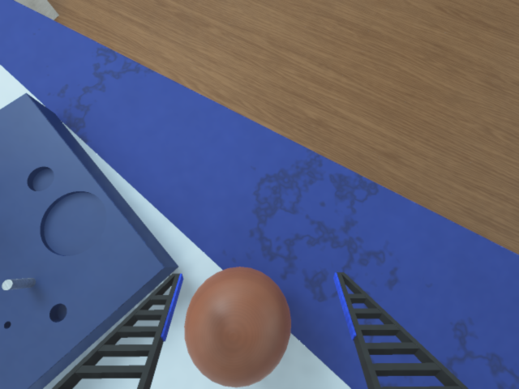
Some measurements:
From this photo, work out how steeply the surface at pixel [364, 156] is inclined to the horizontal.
0 deg

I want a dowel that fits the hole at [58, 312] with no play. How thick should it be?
1.1 cm

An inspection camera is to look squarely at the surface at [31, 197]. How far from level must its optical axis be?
90 deg

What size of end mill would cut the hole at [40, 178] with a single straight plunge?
2.0 cm

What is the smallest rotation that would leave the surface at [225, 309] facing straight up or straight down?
23 deg

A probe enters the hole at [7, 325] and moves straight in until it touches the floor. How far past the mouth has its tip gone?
0.4 cm

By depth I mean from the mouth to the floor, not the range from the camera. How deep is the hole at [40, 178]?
0.5 cm

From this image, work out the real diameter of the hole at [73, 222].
4.7 cm

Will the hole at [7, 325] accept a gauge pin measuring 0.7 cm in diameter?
no

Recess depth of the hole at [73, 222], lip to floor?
0.3 cm

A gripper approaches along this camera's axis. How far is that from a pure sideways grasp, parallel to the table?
74 deg

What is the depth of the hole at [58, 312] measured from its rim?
0.6 cm

